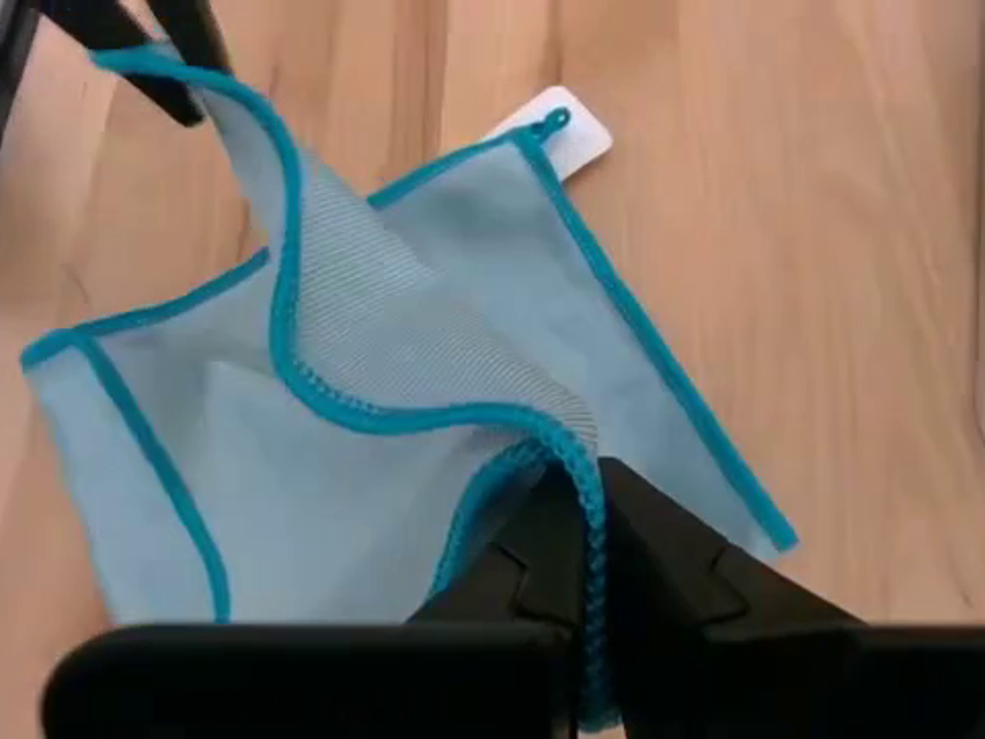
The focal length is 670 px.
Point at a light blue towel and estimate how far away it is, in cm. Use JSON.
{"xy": [358, 341], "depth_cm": 14.0}
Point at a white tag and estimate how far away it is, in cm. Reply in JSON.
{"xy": [581, 142], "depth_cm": 25.0}
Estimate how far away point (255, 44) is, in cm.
27.7
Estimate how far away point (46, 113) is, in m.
0.272
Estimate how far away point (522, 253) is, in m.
0.237
